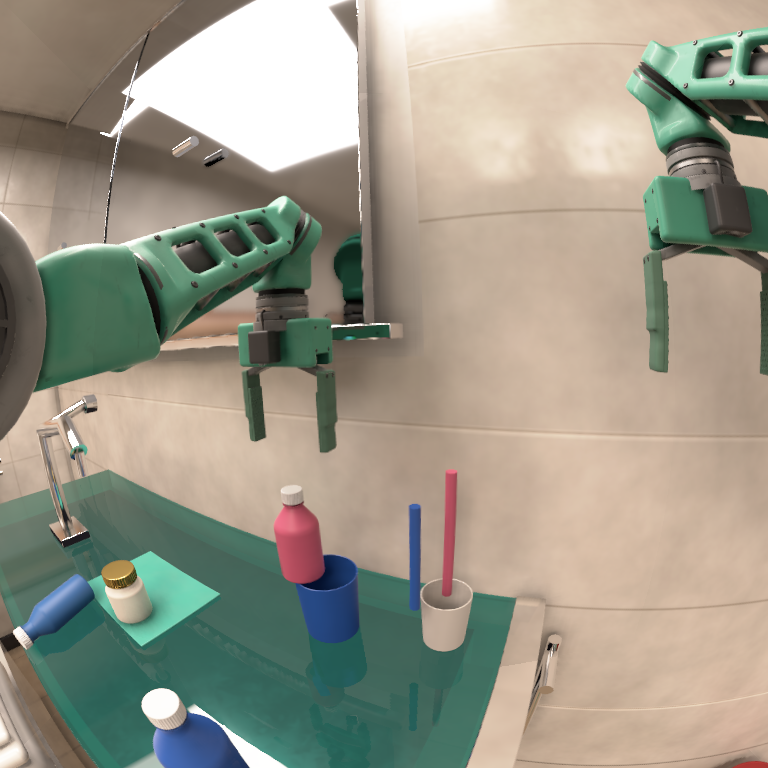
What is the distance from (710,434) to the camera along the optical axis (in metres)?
0.36

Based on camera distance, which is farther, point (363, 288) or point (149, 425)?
point (149, 425)

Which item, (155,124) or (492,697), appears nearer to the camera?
(492,697)

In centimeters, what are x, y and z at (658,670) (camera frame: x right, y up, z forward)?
(51.1, -53.3, 40.4)

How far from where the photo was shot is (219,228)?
0.27 metres

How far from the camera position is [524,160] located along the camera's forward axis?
1.394 feet

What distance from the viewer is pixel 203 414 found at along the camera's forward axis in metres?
0.77

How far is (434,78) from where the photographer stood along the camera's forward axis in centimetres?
45.1

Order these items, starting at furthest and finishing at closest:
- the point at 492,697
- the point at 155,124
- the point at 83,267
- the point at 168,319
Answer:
the point at 155,124 > the point at 492,697 > the point at 168,319 > the point at 83,267

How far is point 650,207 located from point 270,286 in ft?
1.23

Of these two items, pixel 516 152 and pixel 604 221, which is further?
pixel 516 152

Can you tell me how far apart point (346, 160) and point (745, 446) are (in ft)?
2.31

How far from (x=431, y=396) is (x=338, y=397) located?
158 mm

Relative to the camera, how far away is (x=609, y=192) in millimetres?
384

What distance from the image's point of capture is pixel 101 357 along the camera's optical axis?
148 millimetres

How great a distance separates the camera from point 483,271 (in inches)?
18.77

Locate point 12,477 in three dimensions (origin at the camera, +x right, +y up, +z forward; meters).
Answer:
(-1.708, -0.430, 1.051)

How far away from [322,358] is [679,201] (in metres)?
0.39

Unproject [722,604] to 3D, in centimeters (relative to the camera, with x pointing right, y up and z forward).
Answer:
(56.7, -36.9, 35.3)

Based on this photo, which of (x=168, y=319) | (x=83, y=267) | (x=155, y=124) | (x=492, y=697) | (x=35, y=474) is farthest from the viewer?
(x=35, y=474)

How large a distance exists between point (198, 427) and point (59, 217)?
1260 millimetres

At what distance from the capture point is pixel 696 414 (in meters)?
0.37

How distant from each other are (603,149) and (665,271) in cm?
18.7
